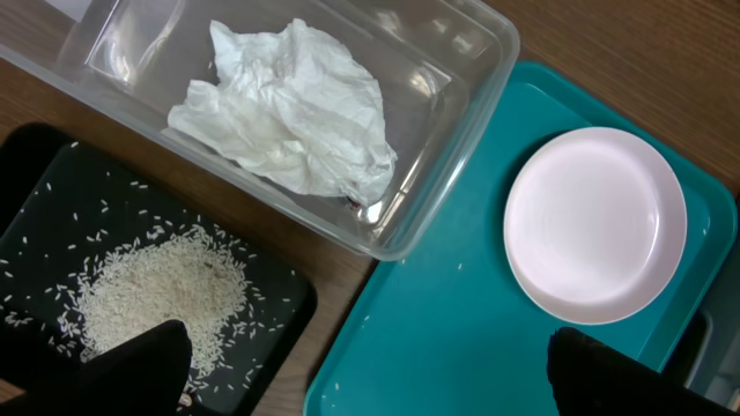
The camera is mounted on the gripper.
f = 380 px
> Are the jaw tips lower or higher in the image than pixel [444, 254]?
In the image, the jaw tips appear lower than pixel [444, 254].
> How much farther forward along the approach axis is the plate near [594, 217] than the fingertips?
It's 0.262 meters.
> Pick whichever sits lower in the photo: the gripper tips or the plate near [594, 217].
The gripper tips are lower in the photo.
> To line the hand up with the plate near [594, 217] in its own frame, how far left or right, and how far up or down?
It's 0.224 meters to the right and 0.100 meters down in the gripper's frame.
